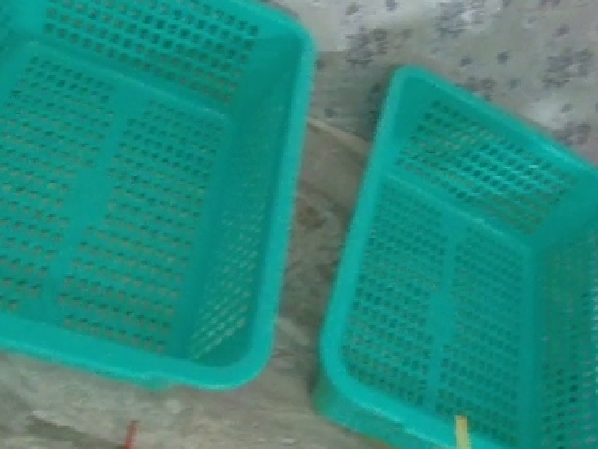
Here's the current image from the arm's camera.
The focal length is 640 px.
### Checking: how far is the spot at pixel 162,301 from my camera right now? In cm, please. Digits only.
46.9

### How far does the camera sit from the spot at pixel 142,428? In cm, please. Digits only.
41.2

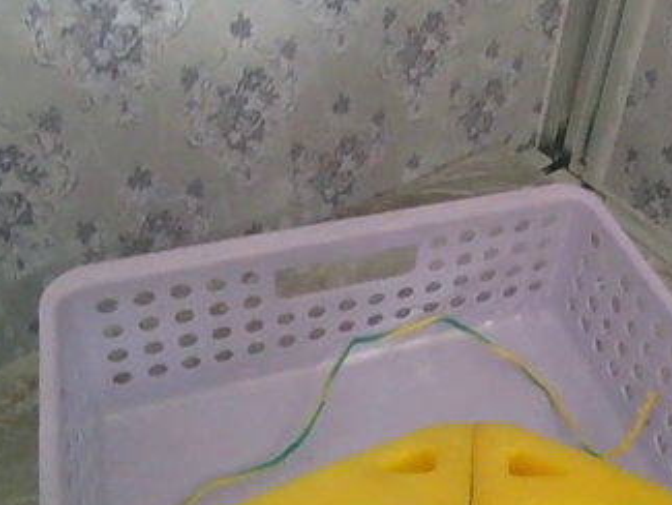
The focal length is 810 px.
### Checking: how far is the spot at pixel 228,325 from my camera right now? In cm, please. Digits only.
38.4

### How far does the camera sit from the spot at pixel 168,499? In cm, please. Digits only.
36.8

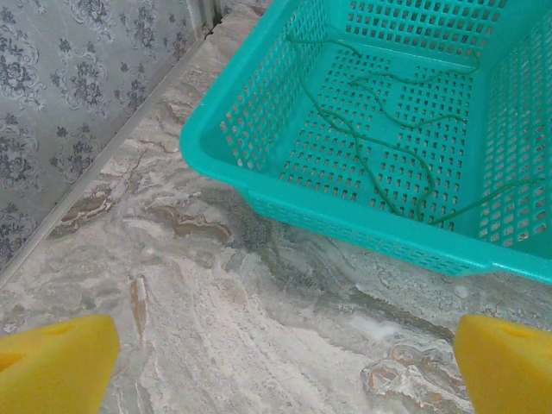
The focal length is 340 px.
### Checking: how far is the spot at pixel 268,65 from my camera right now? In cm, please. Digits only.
30.0

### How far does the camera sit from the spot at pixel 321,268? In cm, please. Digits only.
28.6

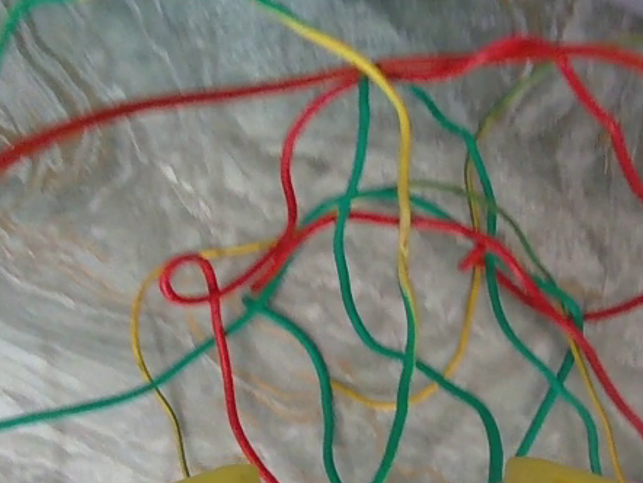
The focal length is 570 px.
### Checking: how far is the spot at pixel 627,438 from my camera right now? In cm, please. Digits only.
16.3

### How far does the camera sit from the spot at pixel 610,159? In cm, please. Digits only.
17.3

